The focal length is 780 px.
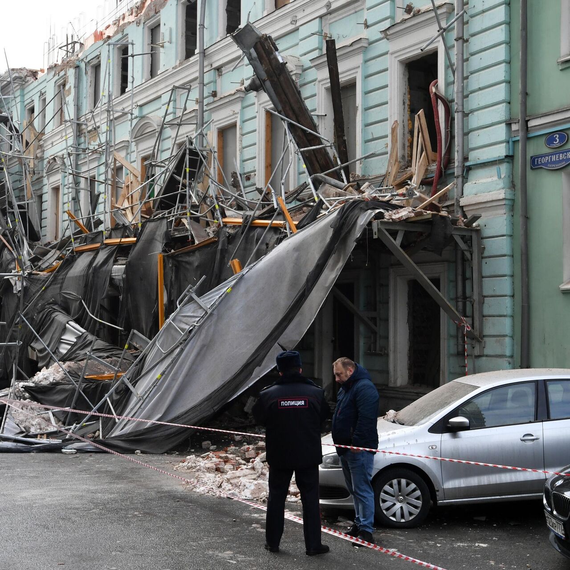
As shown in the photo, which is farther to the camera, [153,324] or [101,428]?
[153,324]

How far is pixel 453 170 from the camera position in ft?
41.5

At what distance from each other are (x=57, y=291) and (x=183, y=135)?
18.0 ft

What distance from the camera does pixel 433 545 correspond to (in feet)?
21.2

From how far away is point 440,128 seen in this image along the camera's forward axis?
502 inches

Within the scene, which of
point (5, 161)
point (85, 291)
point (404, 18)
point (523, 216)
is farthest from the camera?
point (5, 161)

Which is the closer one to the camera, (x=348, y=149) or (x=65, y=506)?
(x=65, y=506)

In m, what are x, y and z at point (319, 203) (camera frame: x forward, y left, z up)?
(12.09, -0.53, 1.27)

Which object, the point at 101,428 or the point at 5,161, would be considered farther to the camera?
the point at 5,161

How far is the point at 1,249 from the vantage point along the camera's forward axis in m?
22.4

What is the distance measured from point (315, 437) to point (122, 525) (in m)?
2.05

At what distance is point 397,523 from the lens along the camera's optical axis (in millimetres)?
6941

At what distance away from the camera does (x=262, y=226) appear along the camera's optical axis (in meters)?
12.9

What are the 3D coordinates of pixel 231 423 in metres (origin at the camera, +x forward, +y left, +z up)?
(12.81, 0.88, -2.27)

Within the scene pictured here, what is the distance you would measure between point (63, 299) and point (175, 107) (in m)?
6.37

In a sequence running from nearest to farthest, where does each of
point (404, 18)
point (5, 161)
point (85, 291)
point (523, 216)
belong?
point (523, 216), point (404, 18), point (85, 291), point (5, 161)

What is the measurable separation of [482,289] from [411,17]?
196 inches

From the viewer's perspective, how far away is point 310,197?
15328mm

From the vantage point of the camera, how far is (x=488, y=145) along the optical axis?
39.4 feet

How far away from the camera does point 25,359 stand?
16516 mm

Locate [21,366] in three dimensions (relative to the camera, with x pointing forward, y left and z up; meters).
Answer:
(16.53, 5.60, -1.73)

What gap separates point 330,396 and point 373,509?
8.83 metres

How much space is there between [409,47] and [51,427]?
343 inches
